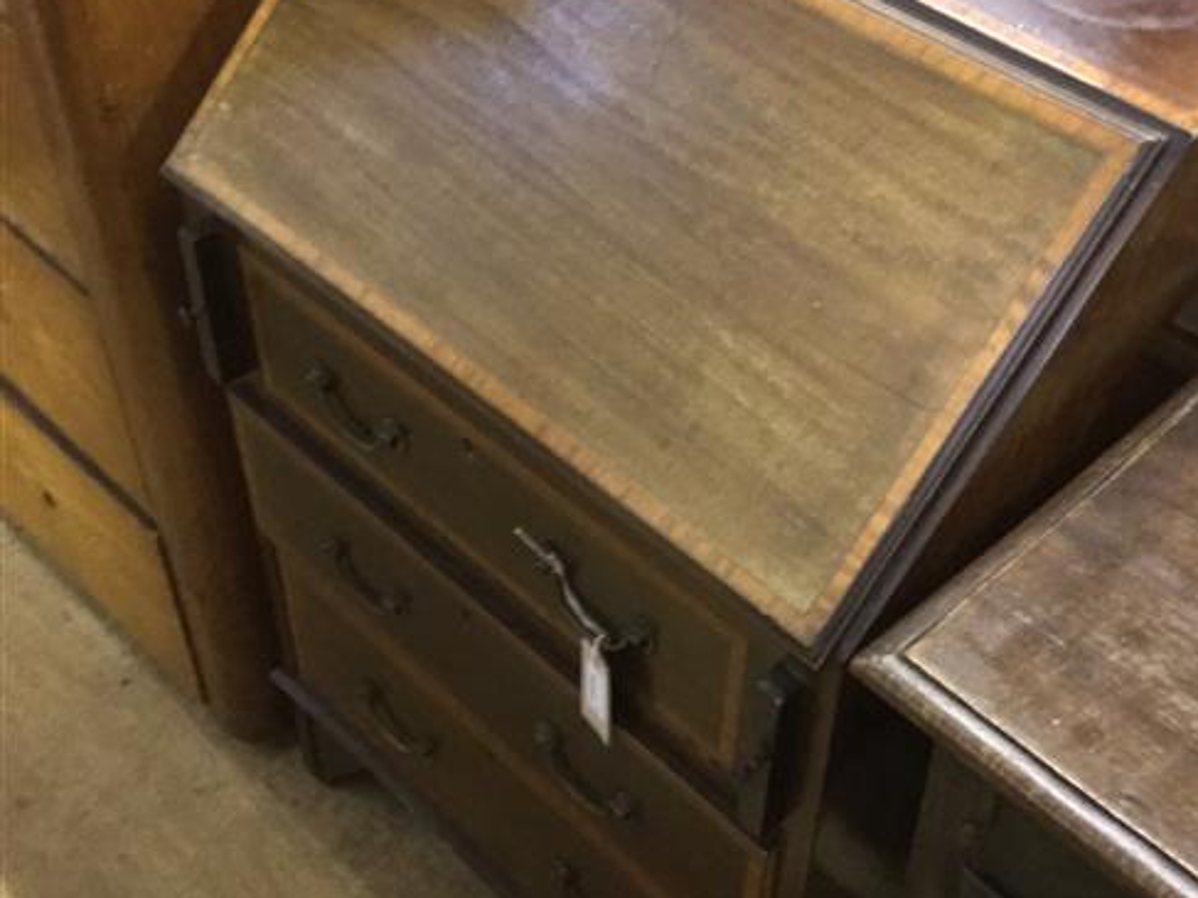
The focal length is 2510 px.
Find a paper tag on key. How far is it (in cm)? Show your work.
Position in the image: (594, 687)
Opposite edges: (589, 635), (608, 746)
Size in pixels = √((608 − 589)² + (746 − 635)²) = 113 px
Actual size ≈ 6.9 cm
Depth = focal length × actual size ÷ size in pixels = 2510 × 6.9 ÷ 113 = 153.3 cm
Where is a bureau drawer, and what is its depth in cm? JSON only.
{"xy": [507, 695], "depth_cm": 169.7}
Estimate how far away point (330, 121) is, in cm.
157.1
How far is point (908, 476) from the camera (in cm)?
134.3
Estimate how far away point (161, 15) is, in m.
1.628
